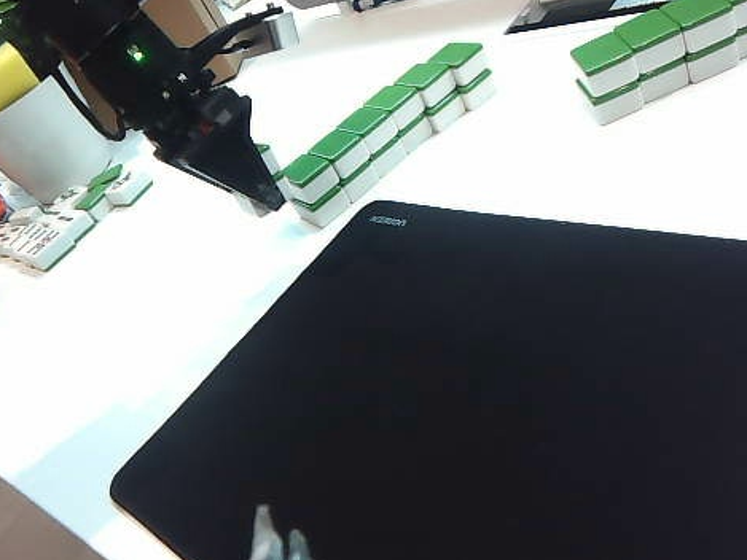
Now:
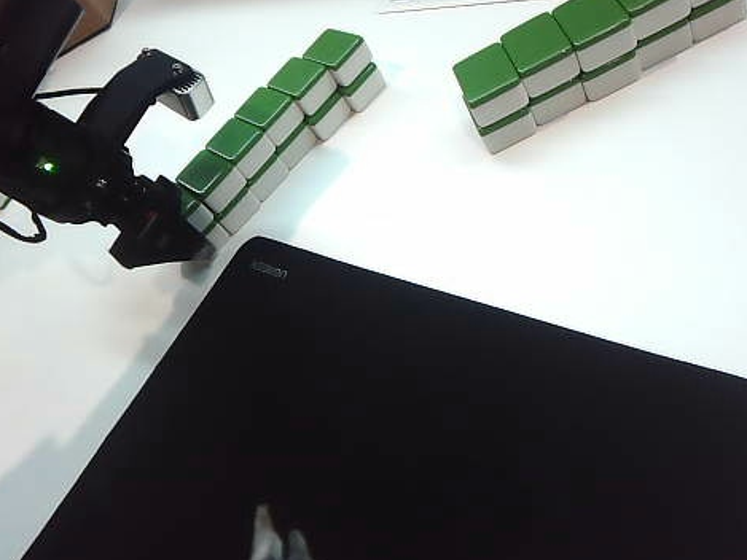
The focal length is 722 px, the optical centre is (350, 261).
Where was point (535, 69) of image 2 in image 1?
[647, 45]
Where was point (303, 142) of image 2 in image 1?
[421, 131]
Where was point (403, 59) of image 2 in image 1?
[514, 72]
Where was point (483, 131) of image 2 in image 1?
[596, 101]
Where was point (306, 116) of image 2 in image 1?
[426, 108]
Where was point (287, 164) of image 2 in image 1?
[406, 149]
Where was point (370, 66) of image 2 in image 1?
[485, 71]
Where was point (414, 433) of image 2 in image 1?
[534, 319]
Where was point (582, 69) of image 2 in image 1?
[687, 49]
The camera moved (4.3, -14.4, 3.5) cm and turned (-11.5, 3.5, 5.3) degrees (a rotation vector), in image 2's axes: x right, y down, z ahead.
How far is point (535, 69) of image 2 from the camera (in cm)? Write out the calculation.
Match in image 1: (647, 45)
Lens distortion: small
Corrected for the turn = (647, 45) rotated by (11.5, -3.5, -5.3) degrees = (591, -145)
Parallax in y = -145 - 69 = -214 px
Pixels from centre = -145 - 261 = -406 px
Depth = (focal length × move down - pixels from centre × move ahead) / parallax = (722 × (-14.4) - (-406) × 3.5) / (-214) = (-10396.8 - (-1421)) / (-214) = -8975.8 / (-214) = 41.9 cm
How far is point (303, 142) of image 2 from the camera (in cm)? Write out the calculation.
Match in image 1: (421, 131)
Lens distortion: small
Corrected for the turn = (421, 131) rotated by (11.5, -3.5, -5.3) degrees = (360, -30)
Parallax in y = -30 - 142 = -172 px
Pixels from centre = -30 - 261 = -291 px
Depth = (focal length × move down - pixels from centre × move ahead) / parallax = (722 × (-14.4) - (-291) × 3.5) / (-172) = (-10396.8 - (-1018.5)) / (-172) = -9378.3 / (-172) = 54.5 cm
